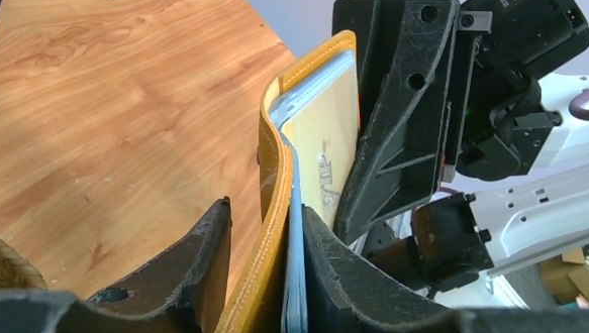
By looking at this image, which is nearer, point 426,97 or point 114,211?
point 426,97

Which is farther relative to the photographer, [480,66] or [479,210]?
[479,210]

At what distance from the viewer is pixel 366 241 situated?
21.34 inches

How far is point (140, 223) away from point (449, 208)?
323 mm

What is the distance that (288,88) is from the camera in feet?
0.457

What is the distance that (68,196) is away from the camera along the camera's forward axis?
319 millimetres

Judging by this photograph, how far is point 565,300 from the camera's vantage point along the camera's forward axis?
147.60 inches

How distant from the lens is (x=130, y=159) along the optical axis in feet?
1.244

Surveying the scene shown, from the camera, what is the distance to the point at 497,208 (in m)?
0.459

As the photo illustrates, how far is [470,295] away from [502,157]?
0.415 meters

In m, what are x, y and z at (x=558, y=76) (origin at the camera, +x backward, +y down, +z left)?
(-0.349, -0.071, -0.205)

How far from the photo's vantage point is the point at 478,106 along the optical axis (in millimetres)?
318

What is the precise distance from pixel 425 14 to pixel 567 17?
0.110 metres

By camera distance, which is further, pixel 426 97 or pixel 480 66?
pixel 480 66

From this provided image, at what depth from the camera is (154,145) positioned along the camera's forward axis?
406 millimetres

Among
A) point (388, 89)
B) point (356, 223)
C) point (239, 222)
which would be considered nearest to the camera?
point (356, 223)

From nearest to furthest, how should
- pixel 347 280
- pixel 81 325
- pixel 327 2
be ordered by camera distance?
pixel 81 325
pixel 347 280
pixel 327 2

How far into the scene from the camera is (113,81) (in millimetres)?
410

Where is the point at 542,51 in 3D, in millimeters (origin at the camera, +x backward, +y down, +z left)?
(-274, -70, -151)

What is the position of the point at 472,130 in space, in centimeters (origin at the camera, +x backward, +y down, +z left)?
(-31.9, -2.6, -12.6)

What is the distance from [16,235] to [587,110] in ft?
1.348

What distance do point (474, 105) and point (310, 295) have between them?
0.869 ft

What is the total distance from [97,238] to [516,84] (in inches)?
12.37
